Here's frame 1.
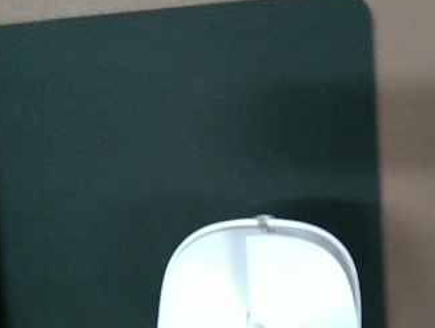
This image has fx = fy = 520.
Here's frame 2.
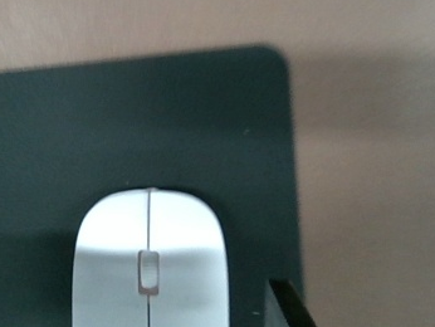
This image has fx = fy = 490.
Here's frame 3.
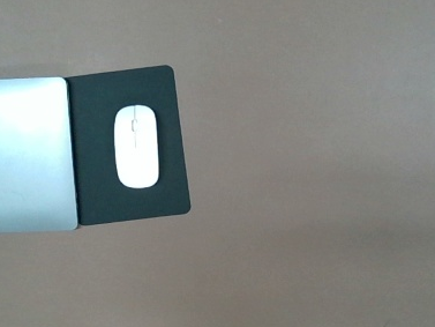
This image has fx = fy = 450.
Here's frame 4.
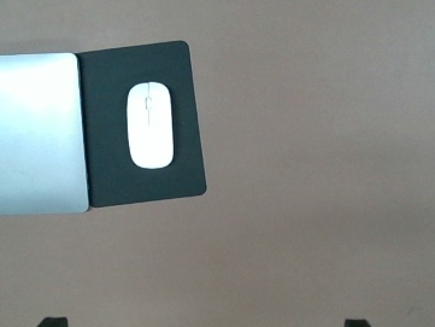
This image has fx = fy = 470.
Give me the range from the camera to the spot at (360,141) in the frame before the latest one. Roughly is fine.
Its depth is about 64 centimetres.
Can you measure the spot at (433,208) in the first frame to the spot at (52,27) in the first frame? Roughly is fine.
Around 15 centimetres.
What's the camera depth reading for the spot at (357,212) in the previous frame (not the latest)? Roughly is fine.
Looks like 64 centimetres.
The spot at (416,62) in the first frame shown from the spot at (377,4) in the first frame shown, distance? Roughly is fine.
They're about 2 centimetres apart.
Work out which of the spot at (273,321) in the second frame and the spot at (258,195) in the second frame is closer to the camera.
The spot at (273,321) in the second frame is closer to the camera.
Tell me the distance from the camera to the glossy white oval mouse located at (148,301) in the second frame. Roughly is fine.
Its depth is about 18 centimetres.
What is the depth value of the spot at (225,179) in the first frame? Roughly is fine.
About 18 centimetres from the camera.
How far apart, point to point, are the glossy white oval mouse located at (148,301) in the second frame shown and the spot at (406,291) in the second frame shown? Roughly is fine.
About 10 centimetres.
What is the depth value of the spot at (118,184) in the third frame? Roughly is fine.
63 centimetres.
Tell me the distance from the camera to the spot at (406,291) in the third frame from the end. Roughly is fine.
Approximately 21 centimetres.
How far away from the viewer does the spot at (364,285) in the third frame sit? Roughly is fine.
It's about 65 centimetres away.
